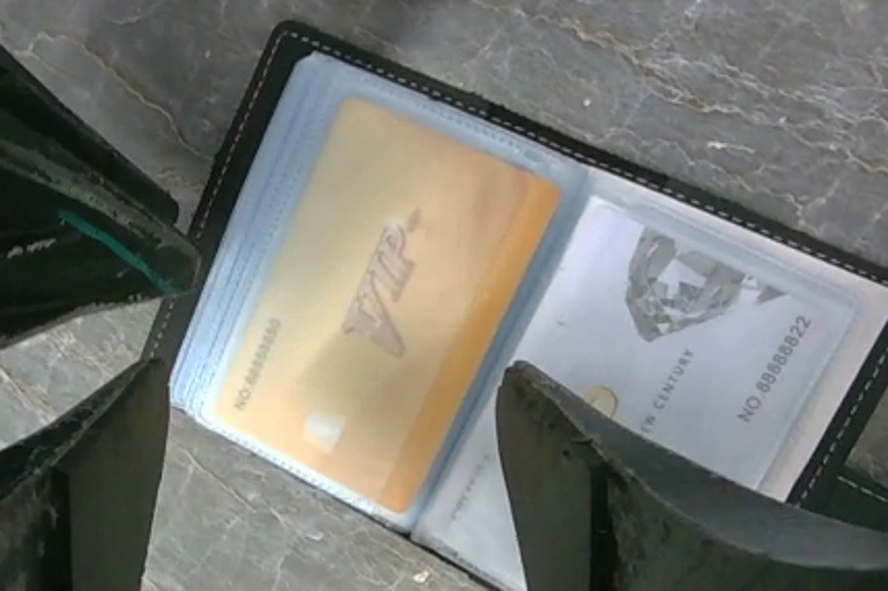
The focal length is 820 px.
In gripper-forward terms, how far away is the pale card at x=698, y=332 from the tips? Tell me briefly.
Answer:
The pale card at x=698, y=332: 0.8 inches.
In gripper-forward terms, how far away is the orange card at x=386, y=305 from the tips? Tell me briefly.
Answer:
The orange card at x=386, y=305: 1.4 inches.
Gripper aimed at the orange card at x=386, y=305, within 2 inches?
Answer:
Yes.
